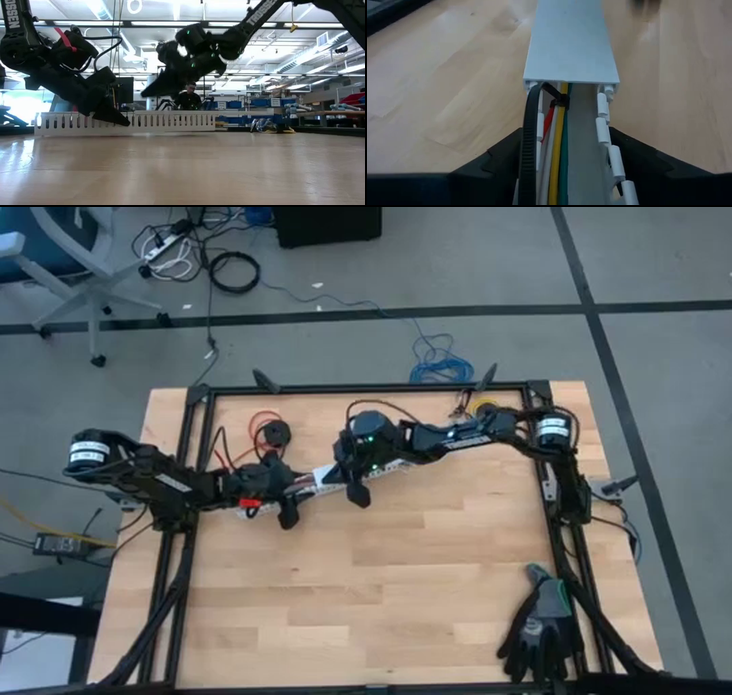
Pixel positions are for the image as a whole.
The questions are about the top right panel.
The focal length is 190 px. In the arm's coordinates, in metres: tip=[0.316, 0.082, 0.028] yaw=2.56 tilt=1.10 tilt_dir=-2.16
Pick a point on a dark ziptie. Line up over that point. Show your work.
Dark ziptie: at (533, 136)
Spot straight below the gripper: (565, 151)
Offset right in the image ≈ -0.016 m
Offset up in the image ≈ -0.023 m (measured parallel to the ground, though from here the point appears above the landing spot)
Image right, in the arm's axes = (cos(yaw), sin(yaw)) = (cos(2.56), sin(2.56)) = (-0.836, 0.549)
Image up, in the arm's axes = (-sin(yaw), cos(yaw)) = (-0.549, -0.836)
Move = offset right × image right + offset up × image up = -0.016 × (-0.836, 0.549) + (-0.023) × (-0.549, -0.836) = (0.026, 0.010) m
Goal = tip + move = (0.316, 0.082) + (0.026, 0.010) = (0.342, 0.092) m
Length of the move = √(0.026² + 0.010²) = 0.028 m
Already lined up (within 0.02 m)? 0.028 ≥ 0.02, so no
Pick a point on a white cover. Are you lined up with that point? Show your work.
White cover: at (569, 40)
Spot straight below the gripper: (565, 151)
Offset right in the image ≈ 0.002 m
Offset up in the image ≈ 0.048 m
Image right, in the arm's axes = (cos(yaw), sin(yaw)) = (cos(2.56), sin(2.56)) = (-0.836, 0.549)
Image up, in the arm's axes = (-sin(yaw), cos(yaw)) = (-0.549, -0.836)
Move = offset right × image right + offset up × image up = 0.002 × (-0.836, 0.549) + 0.048 × (-0.549, -0.836) = (-0.028, -0.039) m
Goal = tip + move = (0.316, 0.082) + (-0.028, -0.039) = (0.288, 0.043) m
Length of the move = √((-0.028)² + (-0.039)²) = 0.048 m
Lined up (within 0.02 m)? 0.048 ≥ 0.02, so no
